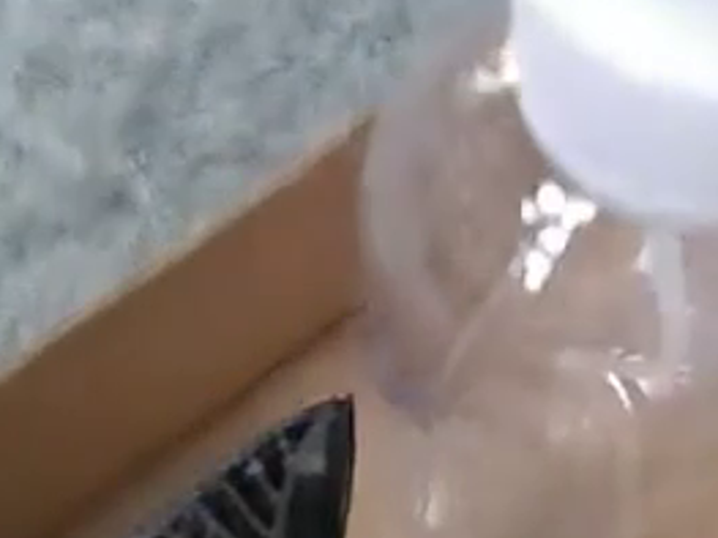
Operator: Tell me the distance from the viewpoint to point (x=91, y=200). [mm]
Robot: Roughly 201 millimetres from the viewpoint.
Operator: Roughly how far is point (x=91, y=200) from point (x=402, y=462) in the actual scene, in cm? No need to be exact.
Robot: My estimate is 7 centimetres.
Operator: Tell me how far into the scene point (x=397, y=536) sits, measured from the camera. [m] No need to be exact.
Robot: I'd say 0.18 metres.
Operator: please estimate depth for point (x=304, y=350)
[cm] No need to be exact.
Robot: It's roughly 19 centimetres from the lens.
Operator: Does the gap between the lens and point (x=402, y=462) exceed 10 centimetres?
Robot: yes
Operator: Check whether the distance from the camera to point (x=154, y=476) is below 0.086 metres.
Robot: no
